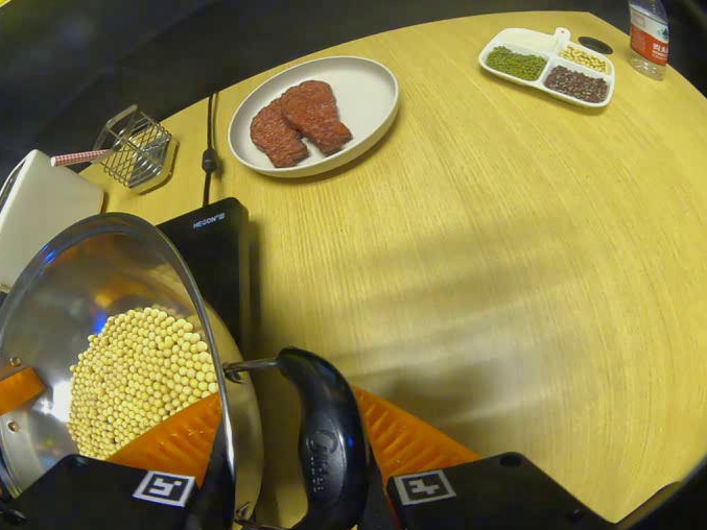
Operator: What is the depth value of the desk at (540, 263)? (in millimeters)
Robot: About 221 millimeters.
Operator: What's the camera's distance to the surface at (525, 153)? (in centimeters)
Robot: It's roughly 26.1 centimeters from the lens.
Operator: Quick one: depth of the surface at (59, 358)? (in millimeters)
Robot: Depth: 182 millimeters.
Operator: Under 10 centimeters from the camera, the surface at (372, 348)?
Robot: no
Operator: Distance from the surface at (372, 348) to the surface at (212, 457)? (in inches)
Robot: Just about 6.5 inches.
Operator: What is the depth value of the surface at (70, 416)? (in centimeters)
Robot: Approximately 16.4 centimeters.
